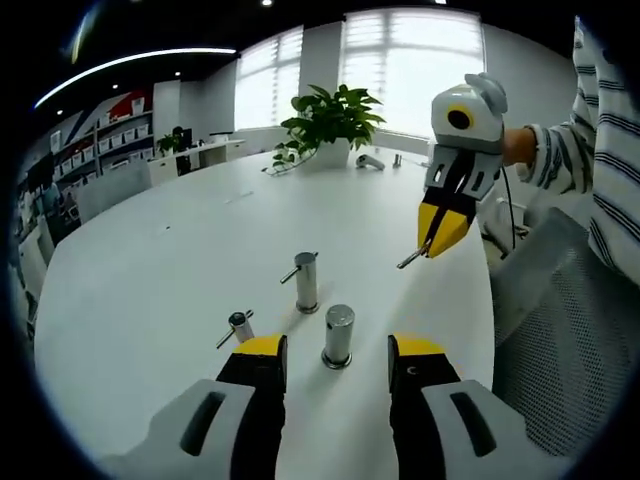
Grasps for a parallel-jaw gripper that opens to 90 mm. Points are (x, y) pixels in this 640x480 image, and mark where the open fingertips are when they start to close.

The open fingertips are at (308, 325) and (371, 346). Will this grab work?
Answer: Yes

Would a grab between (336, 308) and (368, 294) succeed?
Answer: No

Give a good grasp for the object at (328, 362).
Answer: [[296, 331], [379, 343]]

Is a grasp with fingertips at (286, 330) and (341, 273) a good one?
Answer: No

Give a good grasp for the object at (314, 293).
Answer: [[269, 305], [322, 273]]

